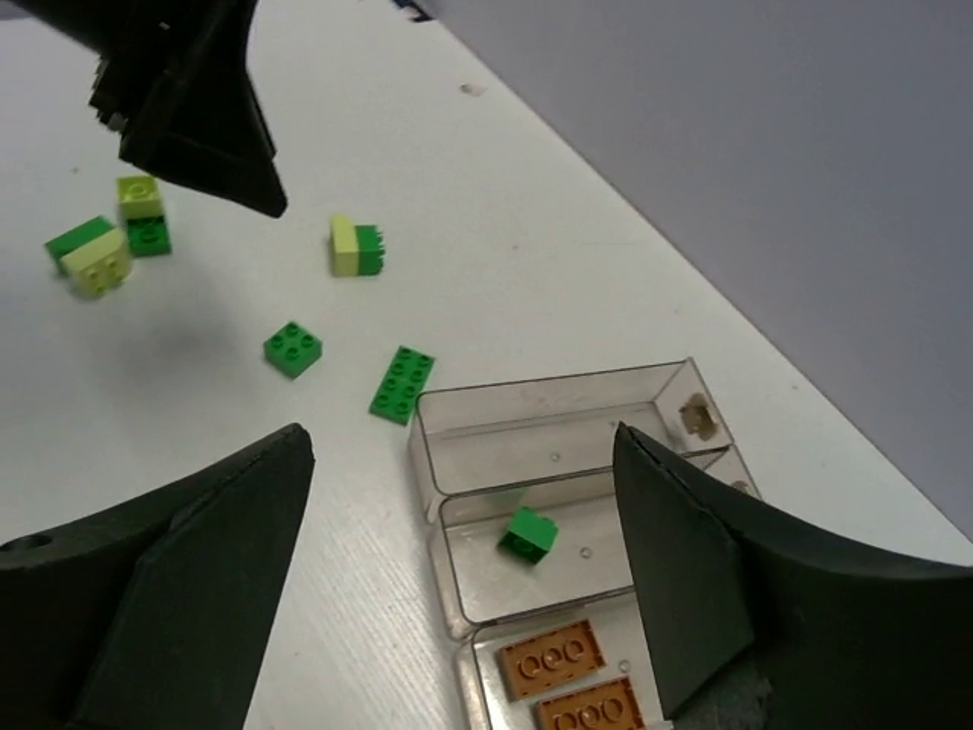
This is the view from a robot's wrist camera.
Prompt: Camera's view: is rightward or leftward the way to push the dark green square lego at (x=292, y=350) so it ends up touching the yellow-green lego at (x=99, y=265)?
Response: Leftward

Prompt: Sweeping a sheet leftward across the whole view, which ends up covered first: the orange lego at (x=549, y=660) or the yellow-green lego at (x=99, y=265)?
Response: The orange lego

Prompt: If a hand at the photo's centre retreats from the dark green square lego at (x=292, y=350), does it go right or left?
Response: Right

